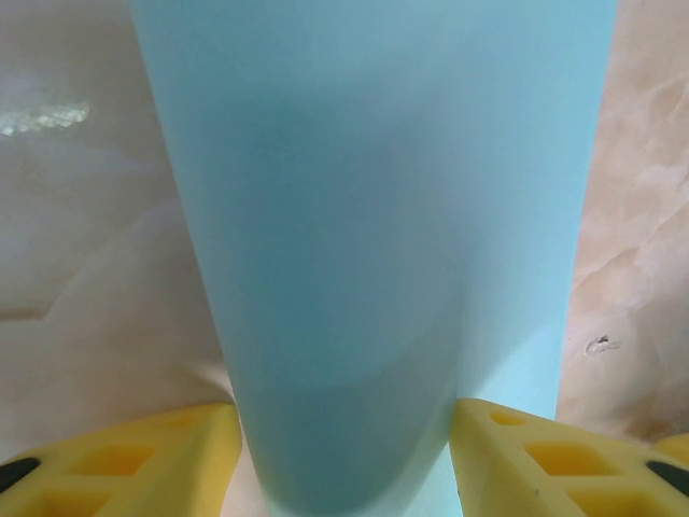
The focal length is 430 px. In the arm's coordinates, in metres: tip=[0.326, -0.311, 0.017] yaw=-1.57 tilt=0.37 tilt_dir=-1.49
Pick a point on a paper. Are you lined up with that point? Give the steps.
Paper: at (377, 215)
Going straight down, the gripper lands at: (341, 416)
Error right in the image ≈ 0.007 m
Error up in the image ≈ 0.046 m
Image right, in the arm's axes = (cos(yaw), sin(yaw)) = (cos(-1.57), sin(-1.57)) = (0.001, -1.000)
Image up, in the arm's axes = (-sin(yaw), cos(yaw)) = (1.000, 0.001)
Move = error right × image right + error up × image up = 0.007 × (0.001, -1.000) + 0.046 × (1.000, 0.001) = (0.046, -0.007) m
Target = tip + move = (0.326, -0.311) + (0.046, -0.007) = (0.372, -0.318) m
Distance to move = √(0.046² + (-0.007)²) = 0.047 m
Lined up (within 0.02 m)? 0.047 ≥ 0.02, so no
